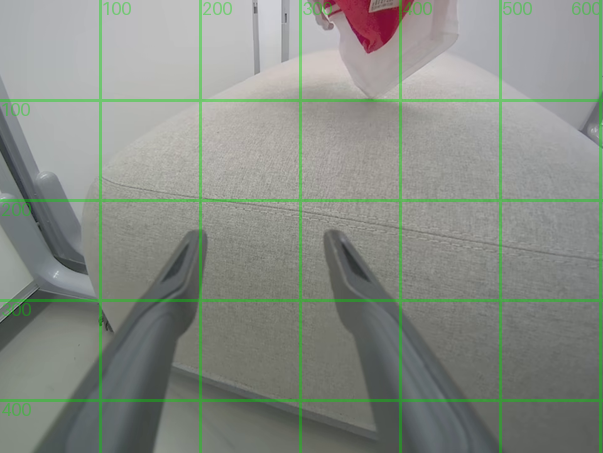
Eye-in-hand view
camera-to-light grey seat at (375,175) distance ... 24.3 cm.
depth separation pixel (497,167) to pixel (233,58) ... 85.6 cm.
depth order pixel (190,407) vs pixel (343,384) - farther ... Pixel (190,407).
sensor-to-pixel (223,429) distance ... 40.7 cm.
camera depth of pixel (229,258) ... 24.3 cm.
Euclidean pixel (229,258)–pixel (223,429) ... 30.1 cm.
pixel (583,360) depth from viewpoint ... 20.3 cm.
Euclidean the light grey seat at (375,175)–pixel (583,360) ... 18.1 cm.
